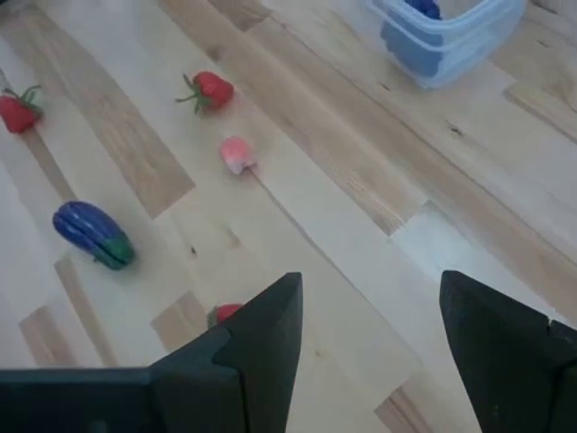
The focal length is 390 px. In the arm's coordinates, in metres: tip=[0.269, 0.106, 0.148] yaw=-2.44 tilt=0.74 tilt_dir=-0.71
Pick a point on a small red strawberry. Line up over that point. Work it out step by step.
Small red strawberry: pixel (19, 113)
Going straight down, the gripper lands at: (385, 336)
Gap right in the picture ≈ -0.340 m
Gap up in the picture ≈ 0.205 m
Picture right, in the arm's axes = (cos(yaw), sin(yaw)) = (cos(-2.44), sin(-2.44)) = (-0.764, -0.645)
Picture up, in the arm's axes = (-sin(yaw), cos(yaw)) = (0.645, -0.764)
Move = gap right · picture right + gap up · picture up = -0.340 · (-0.764, -0.645) + 0.205 · (0.645, -0.764) = (0.392, 0.063) m
New position = tip + move = (0.269, 0.106) + (0.392, 0.063) = (0.661, 0.169) m
Length of the move = √(0.392² + 0.063²) = 0.397 m
Lined up already (within 0.02 m)? 0.397 ≥ 0.02, so no
